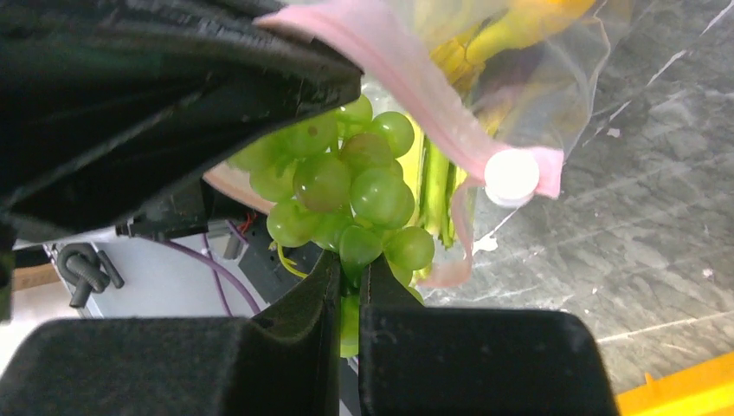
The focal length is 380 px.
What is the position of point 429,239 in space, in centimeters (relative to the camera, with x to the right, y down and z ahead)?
(2.1, 1.3, 14.2)

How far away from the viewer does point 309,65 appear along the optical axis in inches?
3.22

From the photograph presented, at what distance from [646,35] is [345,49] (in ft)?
0.895

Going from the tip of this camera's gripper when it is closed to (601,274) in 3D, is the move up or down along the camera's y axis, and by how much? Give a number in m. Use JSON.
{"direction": "down", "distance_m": 0.033}

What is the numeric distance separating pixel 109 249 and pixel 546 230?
70.2 centimetres

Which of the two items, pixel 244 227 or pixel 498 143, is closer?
pixel 498 143

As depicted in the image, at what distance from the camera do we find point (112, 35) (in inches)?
2.32

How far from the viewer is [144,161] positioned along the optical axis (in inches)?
3.67

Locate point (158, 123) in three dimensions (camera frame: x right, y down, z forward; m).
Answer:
(-0.048, -0.018, 0.082)

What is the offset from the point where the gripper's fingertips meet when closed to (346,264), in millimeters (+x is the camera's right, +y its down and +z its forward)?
(-3, 0, -31)

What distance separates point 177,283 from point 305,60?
57.3 cm

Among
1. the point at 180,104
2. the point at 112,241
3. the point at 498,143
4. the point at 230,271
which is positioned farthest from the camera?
the point at 112,241

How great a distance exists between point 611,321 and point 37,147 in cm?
33.7

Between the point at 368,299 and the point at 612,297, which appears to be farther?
the point at 612,297

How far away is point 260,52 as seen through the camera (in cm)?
7.4

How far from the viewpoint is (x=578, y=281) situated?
0.951 feet

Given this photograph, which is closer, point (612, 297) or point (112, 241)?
point (612, 297)

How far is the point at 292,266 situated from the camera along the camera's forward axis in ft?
1.428

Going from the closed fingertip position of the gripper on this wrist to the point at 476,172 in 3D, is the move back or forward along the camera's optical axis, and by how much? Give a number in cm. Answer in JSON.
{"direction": "back", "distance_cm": 3.0}

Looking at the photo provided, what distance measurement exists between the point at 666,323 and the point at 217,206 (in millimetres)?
409

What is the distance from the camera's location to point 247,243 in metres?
0.464

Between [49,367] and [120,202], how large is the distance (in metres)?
0.073

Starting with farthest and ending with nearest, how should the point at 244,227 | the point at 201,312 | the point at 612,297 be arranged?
the point at 201,312
the point at 244,227
the point at 612,297

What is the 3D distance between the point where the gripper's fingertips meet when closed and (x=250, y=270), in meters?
0.360

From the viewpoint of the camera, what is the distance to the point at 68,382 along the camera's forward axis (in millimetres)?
30

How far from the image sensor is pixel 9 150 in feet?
0.240

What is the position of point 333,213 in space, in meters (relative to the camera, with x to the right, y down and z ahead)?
(-0.014, 0.003, 0.131)
